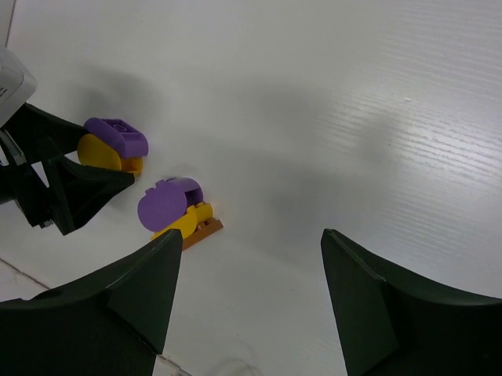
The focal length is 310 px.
distance, fingertips to the rounded purple block at column 165, row 203 - 17.0 centimeters
gap fingertips the purple lego at column 128, row 141 - 21.3 centimeters
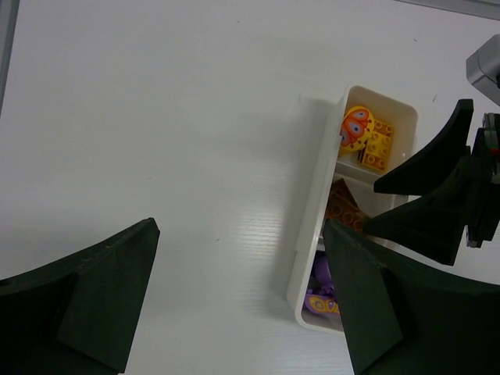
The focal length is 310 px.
distance, fingertips to the yellow lego at column 373, row 156 - 28.8 centimeters
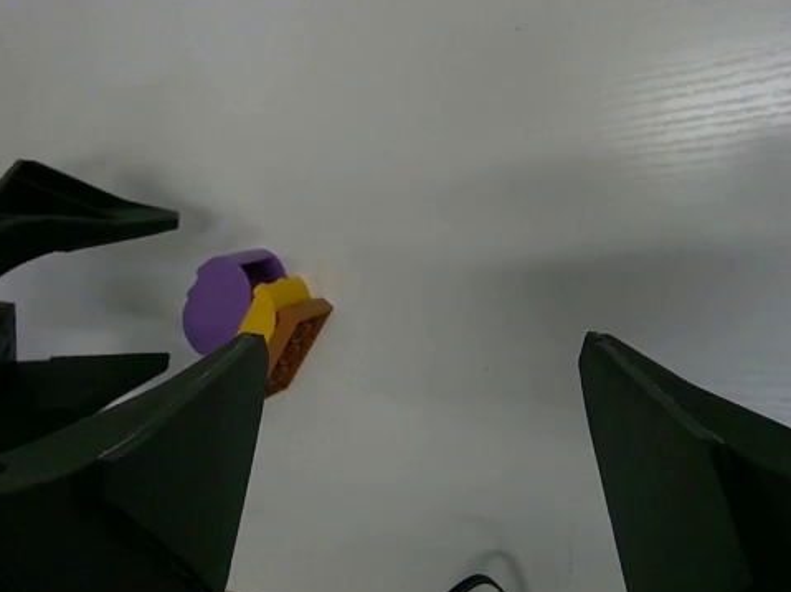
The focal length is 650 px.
distance, fingertips to the purple lego at column 227, row 279 - 22.4 centimeters
